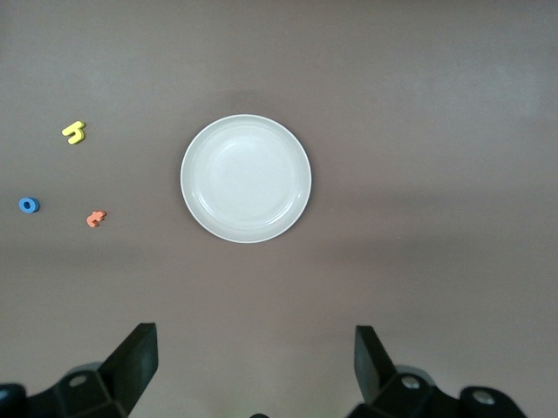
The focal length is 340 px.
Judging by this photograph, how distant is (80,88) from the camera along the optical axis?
0.50 meters

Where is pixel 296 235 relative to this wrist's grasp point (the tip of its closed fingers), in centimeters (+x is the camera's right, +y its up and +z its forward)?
(3.5, 1.8, 39.8)

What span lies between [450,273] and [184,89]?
0.53 m

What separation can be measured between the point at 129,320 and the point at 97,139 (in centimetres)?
31.1

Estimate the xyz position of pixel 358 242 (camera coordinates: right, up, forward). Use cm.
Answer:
(13.0, -5.4, 56.8)

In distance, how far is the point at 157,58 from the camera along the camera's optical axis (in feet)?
1.61

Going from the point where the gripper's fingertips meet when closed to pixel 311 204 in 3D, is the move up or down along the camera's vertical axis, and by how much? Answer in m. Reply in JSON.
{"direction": "up", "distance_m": 0.070}

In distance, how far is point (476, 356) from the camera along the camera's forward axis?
2.047 feet

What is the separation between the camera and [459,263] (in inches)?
22.92

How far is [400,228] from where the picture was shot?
0.56m

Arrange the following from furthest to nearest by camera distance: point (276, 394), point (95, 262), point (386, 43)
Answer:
point (276, 394)
point (95, 262)
point (386, 43)

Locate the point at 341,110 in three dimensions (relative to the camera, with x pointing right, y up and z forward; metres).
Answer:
(0.092, 0.154, 0.517)

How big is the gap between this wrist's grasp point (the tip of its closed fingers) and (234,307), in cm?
44.5

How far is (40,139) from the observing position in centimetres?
51.3

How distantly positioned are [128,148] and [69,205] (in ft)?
0.45

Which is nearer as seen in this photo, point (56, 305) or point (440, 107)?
point (440, 107)

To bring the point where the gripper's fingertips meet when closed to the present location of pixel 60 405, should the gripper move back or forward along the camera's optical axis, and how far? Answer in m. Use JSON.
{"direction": "back", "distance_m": 0.068}

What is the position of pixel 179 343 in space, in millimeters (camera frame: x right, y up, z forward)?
(-183, -239, 602)

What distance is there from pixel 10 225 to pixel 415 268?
67.7cm

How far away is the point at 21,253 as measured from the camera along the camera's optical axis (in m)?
0.55

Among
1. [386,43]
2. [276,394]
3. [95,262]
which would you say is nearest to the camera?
[386,43]

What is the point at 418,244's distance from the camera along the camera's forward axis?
572mm

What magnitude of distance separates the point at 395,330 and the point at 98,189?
1.846 ft

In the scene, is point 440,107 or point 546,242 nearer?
point 440,107

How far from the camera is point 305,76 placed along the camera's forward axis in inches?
19.83

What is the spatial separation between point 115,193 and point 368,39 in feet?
1.49

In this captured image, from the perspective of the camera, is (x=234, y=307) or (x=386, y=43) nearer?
(x=386, y=43)
